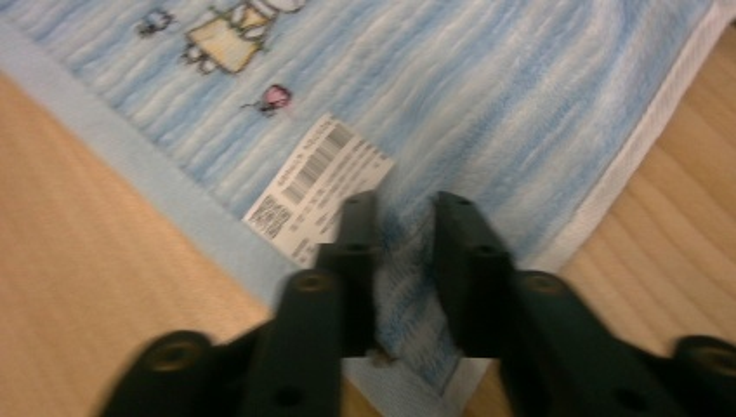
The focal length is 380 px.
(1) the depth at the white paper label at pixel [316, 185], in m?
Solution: 0.113 m
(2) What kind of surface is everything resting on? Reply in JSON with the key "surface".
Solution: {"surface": "light wood-grain surface"}
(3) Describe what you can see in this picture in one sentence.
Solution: My dark gripper fingers are over a corner of a blue and white striped cloth with small embroidered designs and a white barcode label, lying on a light wood-grain surface.
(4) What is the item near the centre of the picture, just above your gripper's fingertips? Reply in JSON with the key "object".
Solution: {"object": "white label with a printed barcode"}
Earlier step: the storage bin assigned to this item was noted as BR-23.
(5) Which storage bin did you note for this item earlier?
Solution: The storage bin I noted for this item was BR-23.
